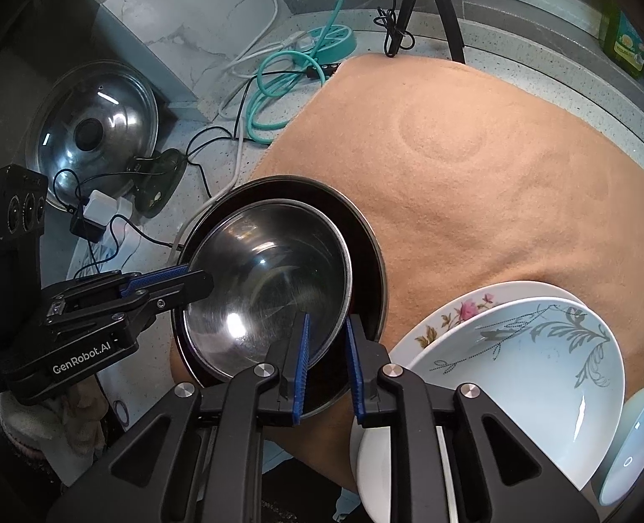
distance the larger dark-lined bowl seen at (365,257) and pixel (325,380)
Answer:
6.4 cm
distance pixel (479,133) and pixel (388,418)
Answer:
23.4 cm
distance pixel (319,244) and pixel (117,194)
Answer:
48.4 cm
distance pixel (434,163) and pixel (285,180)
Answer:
12.6 cm
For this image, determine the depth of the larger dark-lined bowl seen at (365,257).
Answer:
12.4 cm
